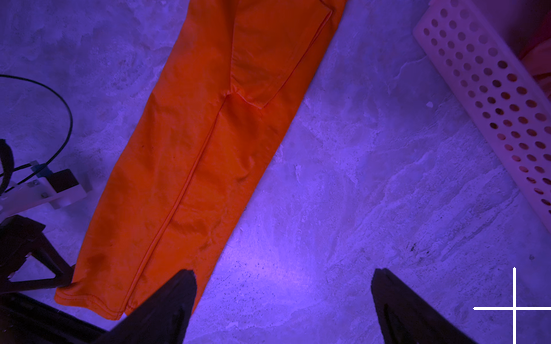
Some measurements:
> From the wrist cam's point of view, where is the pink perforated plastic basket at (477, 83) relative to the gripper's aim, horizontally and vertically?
206 millimetres to the right and 74 millimetres up in the gripper's frame.
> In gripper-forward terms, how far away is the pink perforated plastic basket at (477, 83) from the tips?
Something like 159 millimetres.
